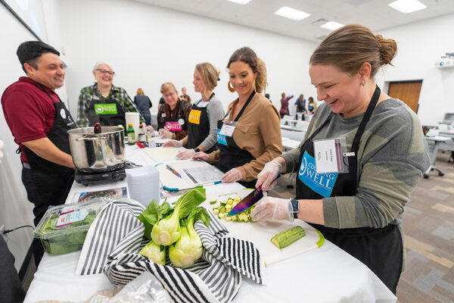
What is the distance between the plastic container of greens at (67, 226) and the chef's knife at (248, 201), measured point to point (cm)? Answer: 62.8 centimeters
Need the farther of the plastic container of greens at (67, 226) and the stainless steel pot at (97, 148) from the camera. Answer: the stainless steel pot
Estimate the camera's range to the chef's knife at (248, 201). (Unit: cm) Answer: 102.4 centimeters
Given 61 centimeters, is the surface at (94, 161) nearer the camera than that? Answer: no
